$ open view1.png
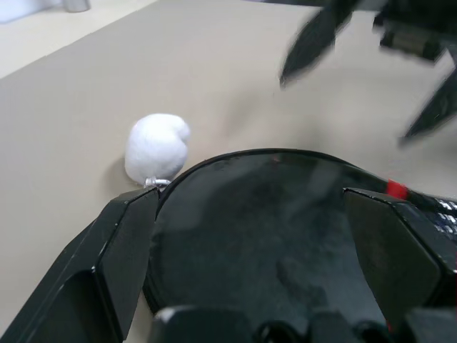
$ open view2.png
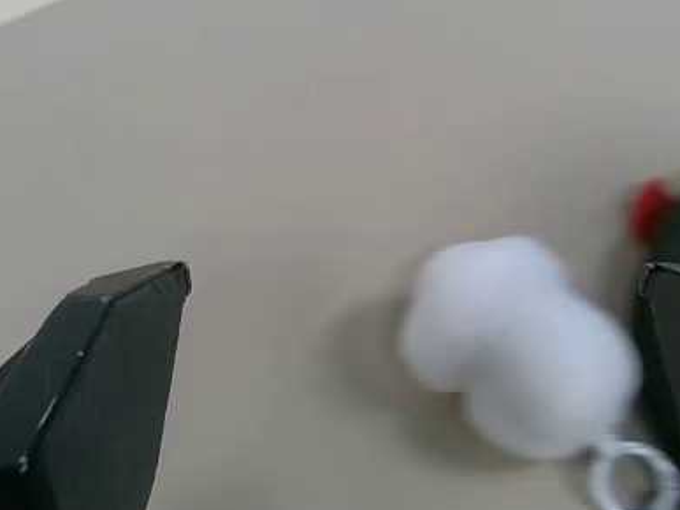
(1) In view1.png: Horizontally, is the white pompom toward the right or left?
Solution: left
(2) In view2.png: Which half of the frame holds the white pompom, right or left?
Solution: right
